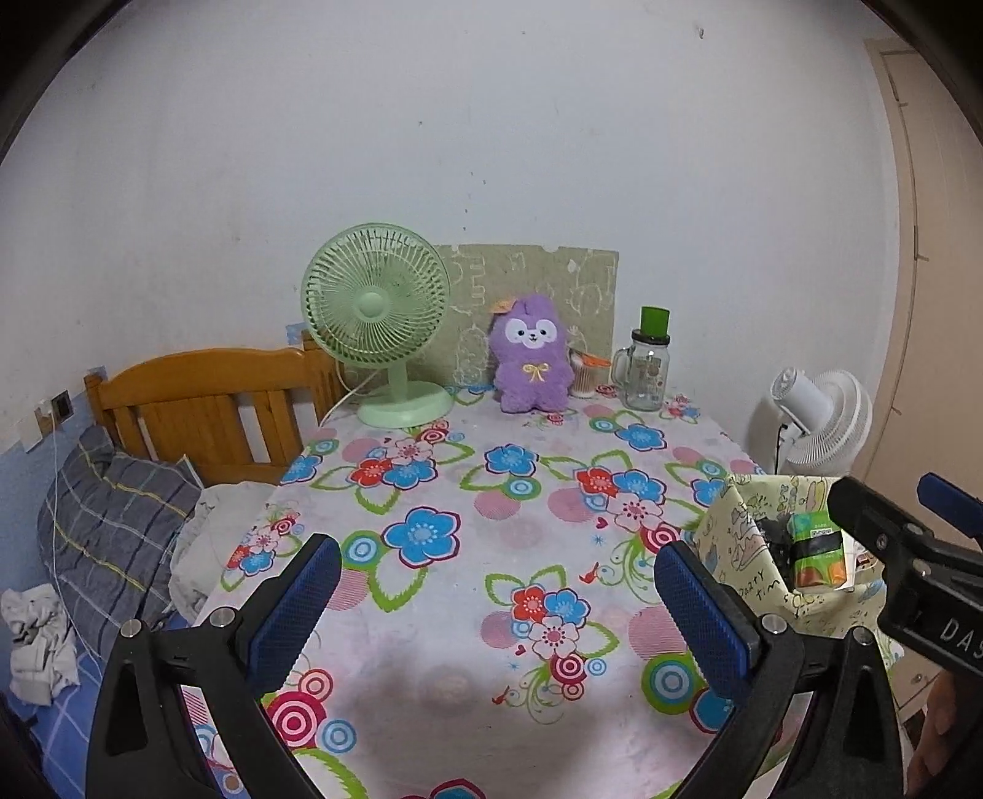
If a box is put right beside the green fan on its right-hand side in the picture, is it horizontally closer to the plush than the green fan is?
yes
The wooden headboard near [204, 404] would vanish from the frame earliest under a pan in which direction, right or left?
right
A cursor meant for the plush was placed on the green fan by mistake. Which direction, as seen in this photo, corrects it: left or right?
right
